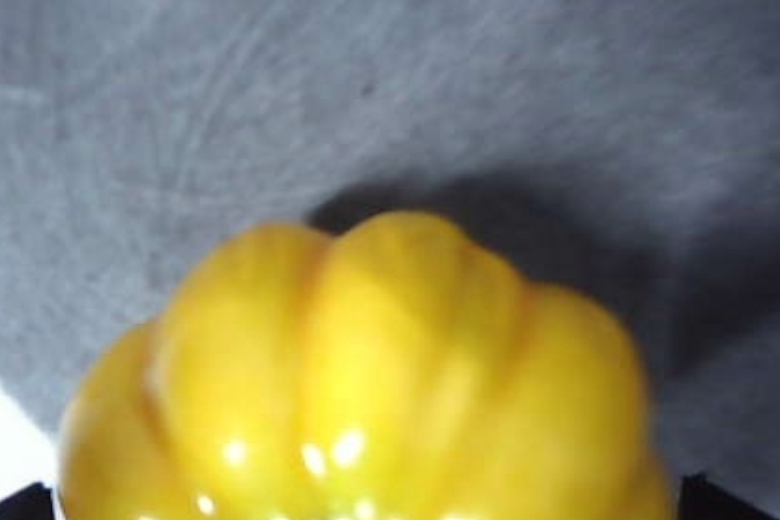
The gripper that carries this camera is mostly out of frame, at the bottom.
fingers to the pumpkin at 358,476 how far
1.5 in

